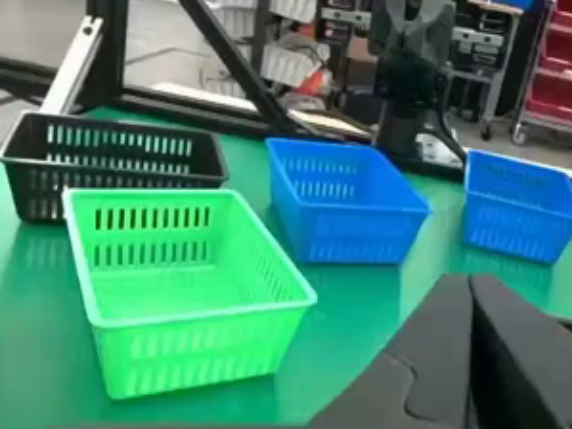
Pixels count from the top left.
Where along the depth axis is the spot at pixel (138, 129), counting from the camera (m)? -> That's 0.565 m.
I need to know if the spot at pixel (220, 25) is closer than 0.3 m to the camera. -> Nope
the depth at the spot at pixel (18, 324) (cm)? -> Looks like 38.3 cm.
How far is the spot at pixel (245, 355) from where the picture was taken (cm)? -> It's roughly 34.5 cm from the lens.
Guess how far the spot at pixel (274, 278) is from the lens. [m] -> Somewhere near 0.379 m.
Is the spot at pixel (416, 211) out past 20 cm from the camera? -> Yep
